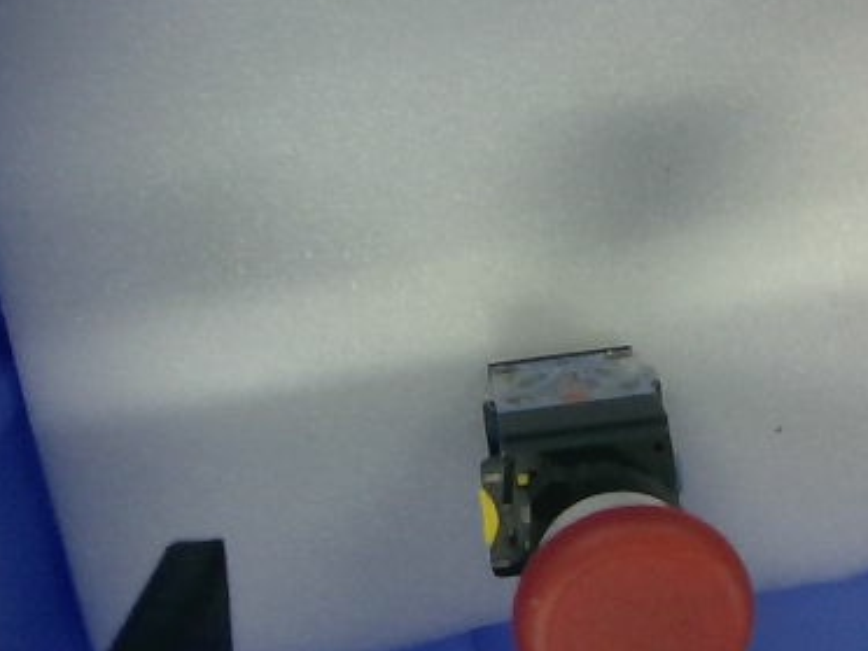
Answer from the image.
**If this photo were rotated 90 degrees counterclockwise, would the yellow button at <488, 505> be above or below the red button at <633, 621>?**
Below

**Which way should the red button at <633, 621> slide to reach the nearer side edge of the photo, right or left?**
Right

